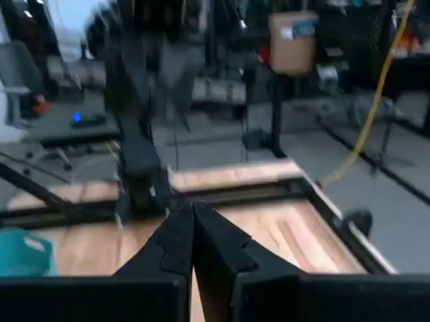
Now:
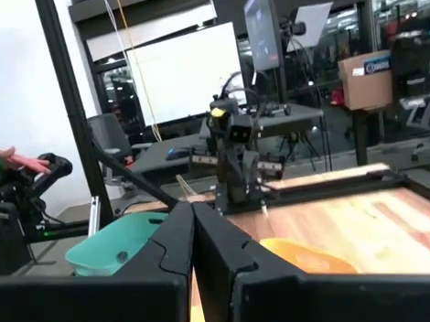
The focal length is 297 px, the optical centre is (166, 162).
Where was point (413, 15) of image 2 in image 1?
out of view
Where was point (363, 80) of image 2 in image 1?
[290, 45]
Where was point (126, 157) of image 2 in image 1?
[38, 97]
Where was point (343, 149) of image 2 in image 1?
[262, 101]
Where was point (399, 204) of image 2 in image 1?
[301, 227]
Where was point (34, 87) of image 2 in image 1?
out of view
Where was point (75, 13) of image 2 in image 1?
out of view
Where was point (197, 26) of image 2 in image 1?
out of view
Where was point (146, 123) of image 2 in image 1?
[63, 57]
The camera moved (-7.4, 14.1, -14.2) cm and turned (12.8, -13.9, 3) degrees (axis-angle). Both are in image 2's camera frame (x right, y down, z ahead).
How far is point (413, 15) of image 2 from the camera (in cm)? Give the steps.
Match in image 1: out of view, so can't triangulate
Depth by eye ≈ 297.5 cm
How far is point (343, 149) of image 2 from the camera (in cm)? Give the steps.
Match in image 1: (262, 101)
Lens distortion: small
Without the rotation = (262, 101) rotated by (-12.8, 13.9, -3) degrees = (345, 158)
Parallax in y = 158 - 149 = 9 px, too small to triangulate
Depth by eye ≈ 336.1 cm
